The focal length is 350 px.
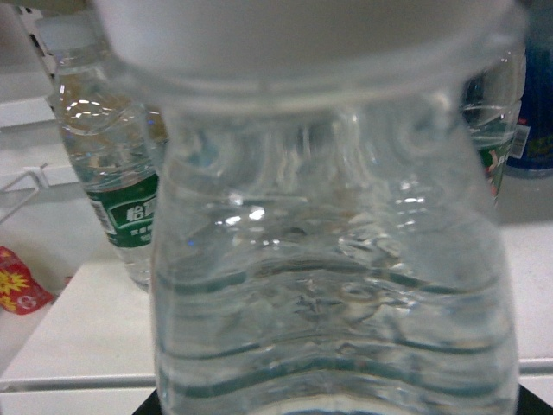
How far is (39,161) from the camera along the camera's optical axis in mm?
533

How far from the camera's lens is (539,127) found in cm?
36.2

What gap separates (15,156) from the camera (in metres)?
0.53

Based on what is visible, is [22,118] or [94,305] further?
[22,118]

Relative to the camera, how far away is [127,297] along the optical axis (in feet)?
1.10

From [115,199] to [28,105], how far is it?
0.34 meters

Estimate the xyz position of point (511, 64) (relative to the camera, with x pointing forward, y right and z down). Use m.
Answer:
(0.211, 0.141, -0.094)

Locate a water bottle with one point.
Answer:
(333, 286)

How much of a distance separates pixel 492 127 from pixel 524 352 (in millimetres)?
154

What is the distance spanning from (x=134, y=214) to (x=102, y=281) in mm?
137

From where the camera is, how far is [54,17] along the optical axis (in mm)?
181

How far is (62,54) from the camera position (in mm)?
214

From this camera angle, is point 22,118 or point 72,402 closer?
point 72,402

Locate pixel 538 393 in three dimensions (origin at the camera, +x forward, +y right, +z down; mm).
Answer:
(222, 165, 114)

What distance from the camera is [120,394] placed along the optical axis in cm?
25.8

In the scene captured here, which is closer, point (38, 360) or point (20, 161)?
point (38, 360)

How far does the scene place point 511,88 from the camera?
21.5 cm

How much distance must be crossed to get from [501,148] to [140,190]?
0.26 metres
